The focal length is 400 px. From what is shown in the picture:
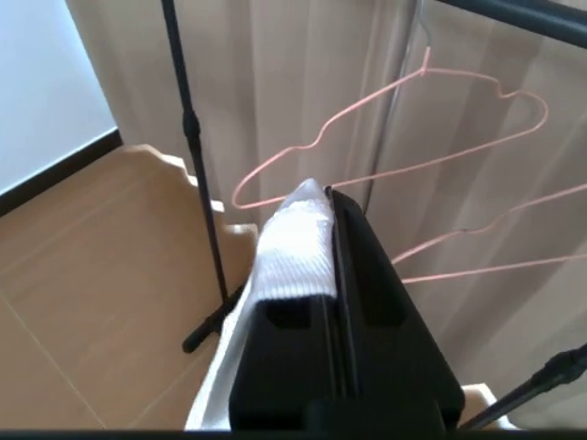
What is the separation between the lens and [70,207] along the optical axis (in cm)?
175.8

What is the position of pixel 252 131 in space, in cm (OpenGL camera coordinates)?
(-12.2, 26.6, -119.9)

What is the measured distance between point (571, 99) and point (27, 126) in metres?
1.82

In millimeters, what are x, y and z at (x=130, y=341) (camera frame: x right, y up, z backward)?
(-569, -426, -1379)

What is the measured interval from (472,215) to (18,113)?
1674 mm

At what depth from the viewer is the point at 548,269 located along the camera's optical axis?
76.2cm

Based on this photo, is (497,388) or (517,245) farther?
(497,388)

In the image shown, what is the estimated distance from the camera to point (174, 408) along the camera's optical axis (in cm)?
124.7

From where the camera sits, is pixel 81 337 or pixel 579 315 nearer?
pixel 579 315

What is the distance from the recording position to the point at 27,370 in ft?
4.27

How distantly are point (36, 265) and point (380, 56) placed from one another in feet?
5.00

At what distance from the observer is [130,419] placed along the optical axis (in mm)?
1225

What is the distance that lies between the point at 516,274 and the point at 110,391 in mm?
1235

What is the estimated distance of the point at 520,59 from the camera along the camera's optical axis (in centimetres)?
58.6

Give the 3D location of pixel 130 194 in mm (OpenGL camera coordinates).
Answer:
(-746, 114, -1814)

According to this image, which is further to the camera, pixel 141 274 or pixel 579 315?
pixel 141 274

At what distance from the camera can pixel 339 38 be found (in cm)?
78.3

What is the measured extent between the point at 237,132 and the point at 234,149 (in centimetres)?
8.8

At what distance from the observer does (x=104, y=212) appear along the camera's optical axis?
174.5cm

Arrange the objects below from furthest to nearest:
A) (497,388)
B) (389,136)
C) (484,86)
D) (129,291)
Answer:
(129,291) > (497,388) > (389,136) > (484,86)

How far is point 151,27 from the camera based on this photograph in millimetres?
1243

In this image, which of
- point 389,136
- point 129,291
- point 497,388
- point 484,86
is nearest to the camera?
point 484,86

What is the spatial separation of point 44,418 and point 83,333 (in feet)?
0.93
